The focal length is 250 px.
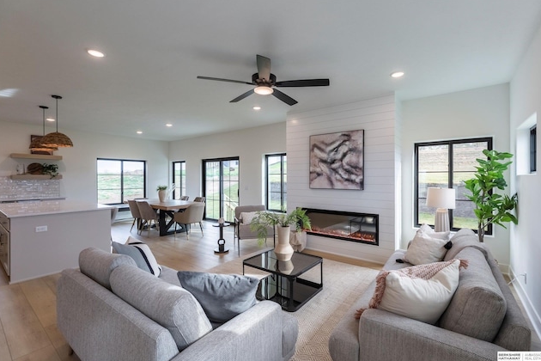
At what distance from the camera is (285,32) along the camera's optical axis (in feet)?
7.84

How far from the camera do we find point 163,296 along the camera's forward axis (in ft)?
4.30

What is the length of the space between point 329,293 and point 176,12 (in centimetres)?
330

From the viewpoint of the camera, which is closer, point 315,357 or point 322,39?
point 315,357

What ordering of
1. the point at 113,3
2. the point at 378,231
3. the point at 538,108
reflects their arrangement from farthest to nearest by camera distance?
the point at 378,231, the point at 538,108, the point at 113,3

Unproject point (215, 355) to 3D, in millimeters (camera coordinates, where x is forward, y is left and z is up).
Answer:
(1186, 259, -817)

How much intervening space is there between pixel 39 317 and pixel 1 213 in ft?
6.96

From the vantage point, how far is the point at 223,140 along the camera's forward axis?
769cm

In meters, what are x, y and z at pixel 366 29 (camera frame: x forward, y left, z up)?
(2.35, -0.89, 1.40)

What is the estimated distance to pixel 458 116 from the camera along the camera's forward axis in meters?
4.03

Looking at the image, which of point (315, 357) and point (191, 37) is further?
point (191, 37)

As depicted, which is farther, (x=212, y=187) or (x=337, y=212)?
(x=212, y=187)

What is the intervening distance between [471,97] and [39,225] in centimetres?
666

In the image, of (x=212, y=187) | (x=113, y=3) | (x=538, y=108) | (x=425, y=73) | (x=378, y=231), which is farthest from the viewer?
(x=212, y=187)

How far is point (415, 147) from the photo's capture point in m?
4.44

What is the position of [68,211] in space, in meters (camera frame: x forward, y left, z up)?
(3.80, 3.01, -0.45)

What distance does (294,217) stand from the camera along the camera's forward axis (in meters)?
3.16

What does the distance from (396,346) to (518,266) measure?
307 centimetres

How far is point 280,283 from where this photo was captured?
3184 millimetres

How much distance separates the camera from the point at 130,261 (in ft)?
6.17

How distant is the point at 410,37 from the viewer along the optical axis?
8.13 feet

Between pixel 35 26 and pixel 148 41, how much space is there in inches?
36.7

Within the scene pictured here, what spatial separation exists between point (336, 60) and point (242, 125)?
3.94 m
